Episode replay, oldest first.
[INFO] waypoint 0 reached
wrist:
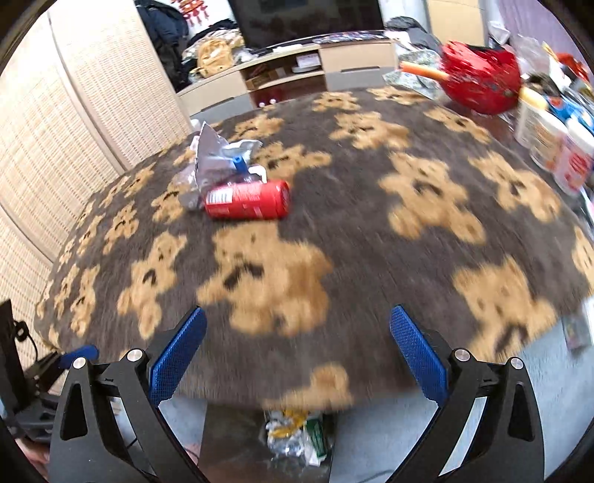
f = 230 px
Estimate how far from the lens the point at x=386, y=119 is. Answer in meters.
0.296
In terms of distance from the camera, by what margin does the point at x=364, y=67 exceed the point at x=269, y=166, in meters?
0.789
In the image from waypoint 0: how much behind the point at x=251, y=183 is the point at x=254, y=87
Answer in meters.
1.009
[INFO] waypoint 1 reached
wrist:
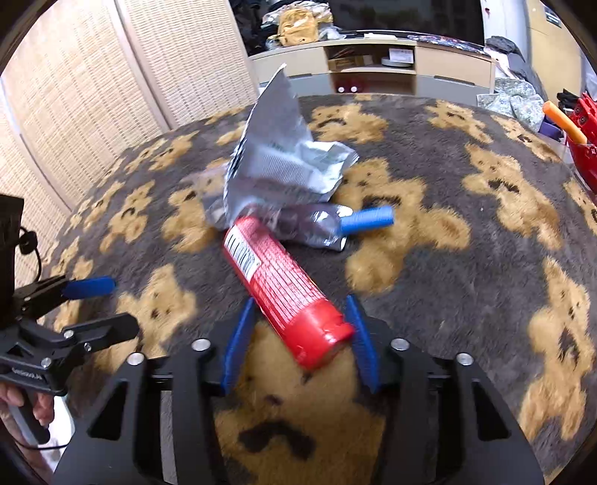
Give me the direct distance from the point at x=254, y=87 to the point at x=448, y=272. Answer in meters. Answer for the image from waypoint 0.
1.560
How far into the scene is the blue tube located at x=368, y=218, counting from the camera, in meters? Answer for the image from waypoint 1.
0.133
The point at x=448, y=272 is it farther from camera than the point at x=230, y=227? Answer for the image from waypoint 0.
Nope.
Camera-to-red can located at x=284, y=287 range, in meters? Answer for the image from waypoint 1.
0.105
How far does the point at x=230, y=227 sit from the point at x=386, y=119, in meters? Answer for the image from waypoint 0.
0.279
